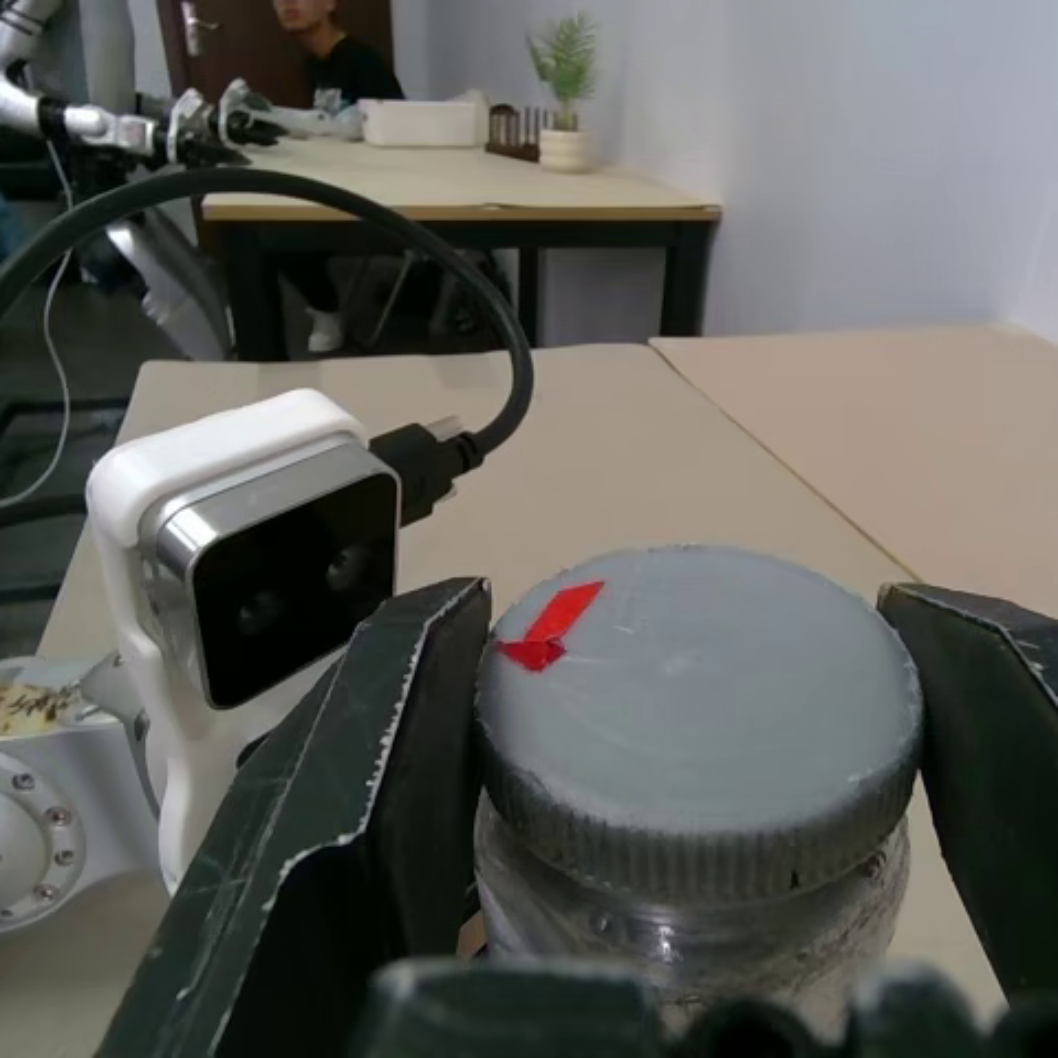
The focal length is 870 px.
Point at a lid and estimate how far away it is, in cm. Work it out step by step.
Position in the image: (702, 726)
Edges: (481, 724), (920, 724)
Apparent span = 920 - 481 = 439 px
Physical span ≈ 4.3 cm
Depth = focal length · physical span / apparent span = 870 · 4.3 / 439 = 8.5 cm
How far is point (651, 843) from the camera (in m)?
0.07
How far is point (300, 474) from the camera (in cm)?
14.5
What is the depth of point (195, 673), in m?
0.14
